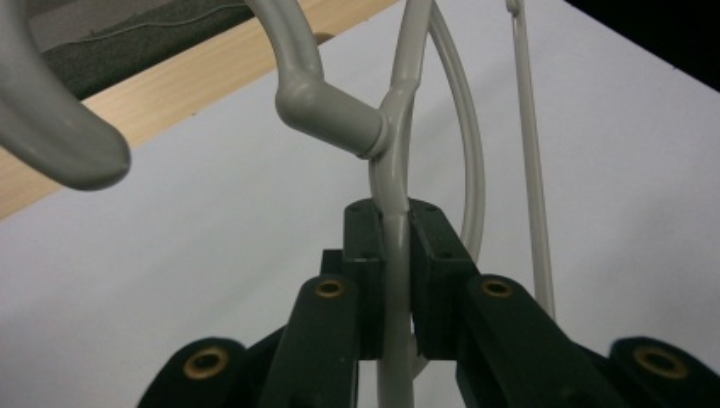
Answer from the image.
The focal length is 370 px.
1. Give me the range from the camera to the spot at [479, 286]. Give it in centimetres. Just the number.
6.8
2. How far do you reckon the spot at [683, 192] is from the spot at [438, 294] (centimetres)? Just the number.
34.6
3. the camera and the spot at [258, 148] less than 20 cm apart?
No
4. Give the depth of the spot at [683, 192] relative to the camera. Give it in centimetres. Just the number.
30.6
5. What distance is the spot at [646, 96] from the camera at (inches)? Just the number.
13.9
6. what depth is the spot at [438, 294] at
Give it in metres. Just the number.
0.074
